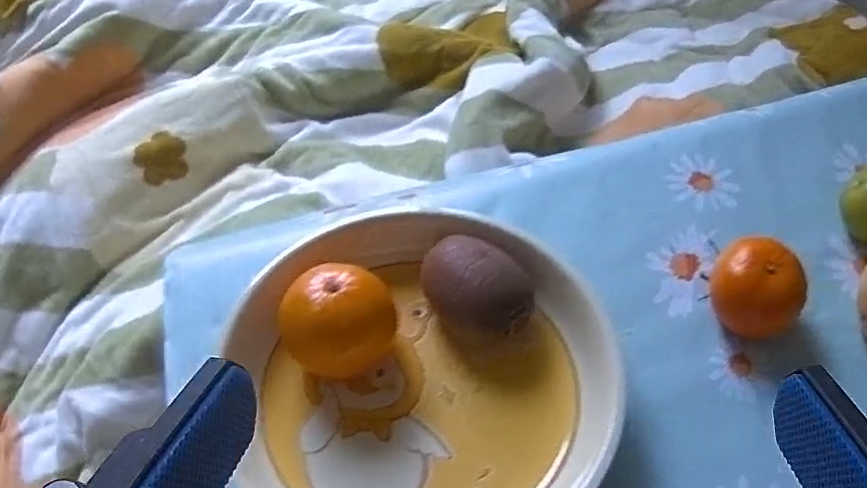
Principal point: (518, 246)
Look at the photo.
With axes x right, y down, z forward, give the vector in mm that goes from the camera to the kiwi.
-18, 51, 301
